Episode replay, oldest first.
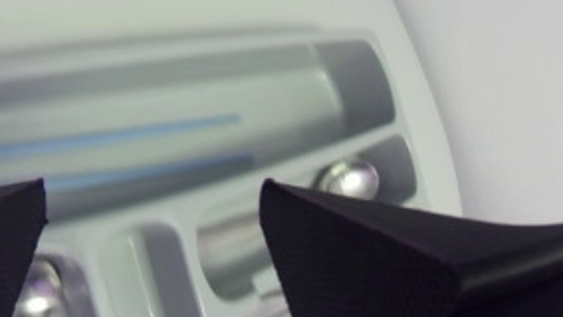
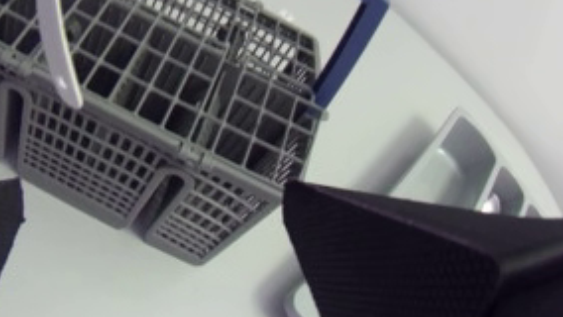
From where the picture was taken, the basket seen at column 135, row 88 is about 8.7 inches away.
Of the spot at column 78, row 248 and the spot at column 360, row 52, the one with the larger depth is the spot at column 78, row 248.
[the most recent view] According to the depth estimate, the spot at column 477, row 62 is 28.9 inches from the camera.
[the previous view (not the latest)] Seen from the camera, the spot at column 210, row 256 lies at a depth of 10.9 inches.
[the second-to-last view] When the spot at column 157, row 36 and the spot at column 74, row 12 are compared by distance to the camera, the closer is the spot at column 74, row 12.
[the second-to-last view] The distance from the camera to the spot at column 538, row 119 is 21.1 inches.
